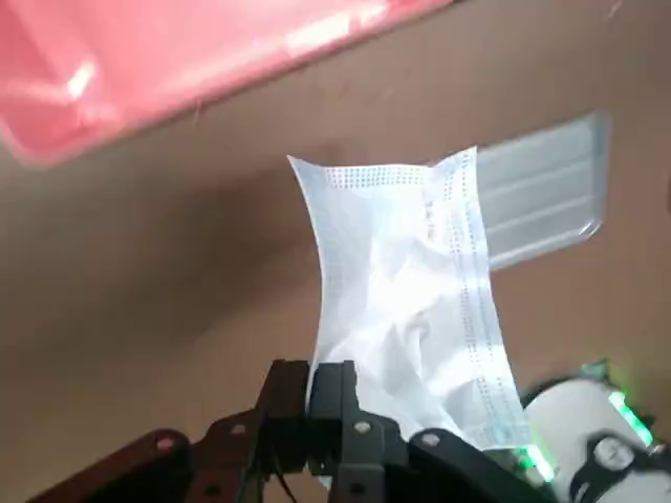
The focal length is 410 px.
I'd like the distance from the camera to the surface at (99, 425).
50.6 centimeters
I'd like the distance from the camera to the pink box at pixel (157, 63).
34.0 centimeters
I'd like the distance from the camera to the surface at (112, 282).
42.4 centimeters
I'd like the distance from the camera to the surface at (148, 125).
36.3 centimeters
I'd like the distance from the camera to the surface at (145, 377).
48.4 centimeters
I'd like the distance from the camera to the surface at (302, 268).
45.2 centimeters
